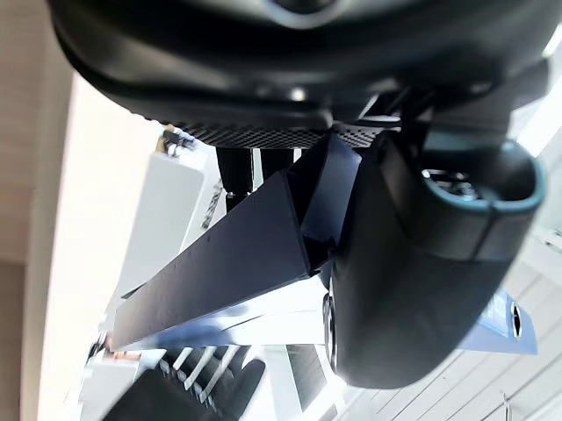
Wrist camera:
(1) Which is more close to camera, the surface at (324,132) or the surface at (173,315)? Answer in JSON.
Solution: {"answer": "surface at (324,132)"}
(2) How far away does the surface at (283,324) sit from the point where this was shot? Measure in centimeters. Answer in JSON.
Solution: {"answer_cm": 14.5}
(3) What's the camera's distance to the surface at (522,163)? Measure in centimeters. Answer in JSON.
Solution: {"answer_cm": 4.9}
